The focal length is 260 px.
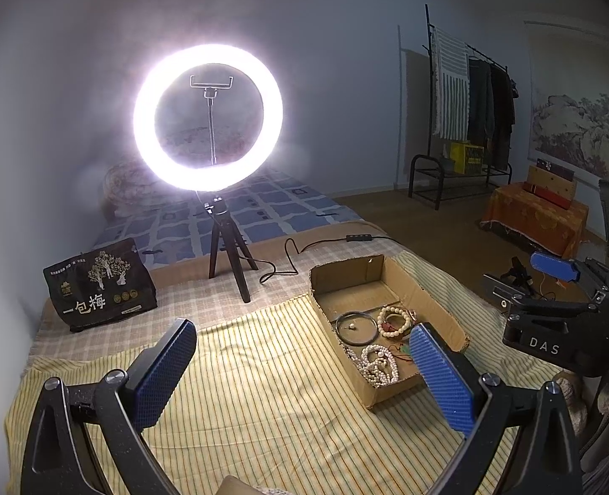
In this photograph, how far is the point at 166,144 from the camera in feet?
1.171

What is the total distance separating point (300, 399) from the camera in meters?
0.304

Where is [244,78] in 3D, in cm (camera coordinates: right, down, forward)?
(-9.9, -28.5, 36.3)

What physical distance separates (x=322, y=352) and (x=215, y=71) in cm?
47.8

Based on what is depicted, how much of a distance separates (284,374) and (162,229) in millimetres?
740

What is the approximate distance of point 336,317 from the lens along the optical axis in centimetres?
43.0

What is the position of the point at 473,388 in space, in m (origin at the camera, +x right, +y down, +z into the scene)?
(0.056, 0.046, 0.062)

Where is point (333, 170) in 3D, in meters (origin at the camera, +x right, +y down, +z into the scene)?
(0.223, -0.595, 1.947)

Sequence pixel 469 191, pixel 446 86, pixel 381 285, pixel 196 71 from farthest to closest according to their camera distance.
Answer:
pixel 469 191
pixel 446 86
pixel 381 285
pixel 196 71

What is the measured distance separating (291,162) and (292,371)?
64.91 inches

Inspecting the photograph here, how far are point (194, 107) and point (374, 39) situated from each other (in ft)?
6.593

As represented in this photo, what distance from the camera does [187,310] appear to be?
461 mm

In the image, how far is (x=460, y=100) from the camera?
1.599 metres

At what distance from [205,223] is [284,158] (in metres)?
1.050

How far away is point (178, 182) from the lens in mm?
395

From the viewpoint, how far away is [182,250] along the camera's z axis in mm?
696

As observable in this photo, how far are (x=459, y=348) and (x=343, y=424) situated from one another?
0.192 metres

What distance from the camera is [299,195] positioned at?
1.120 metres

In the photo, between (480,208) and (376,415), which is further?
(480,208)

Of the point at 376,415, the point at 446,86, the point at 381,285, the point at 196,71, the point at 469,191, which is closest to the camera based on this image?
the point at 376,415

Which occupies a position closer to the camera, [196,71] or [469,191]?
[196,71]

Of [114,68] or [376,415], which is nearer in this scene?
[376,415]

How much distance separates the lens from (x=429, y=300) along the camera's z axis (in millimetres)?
384
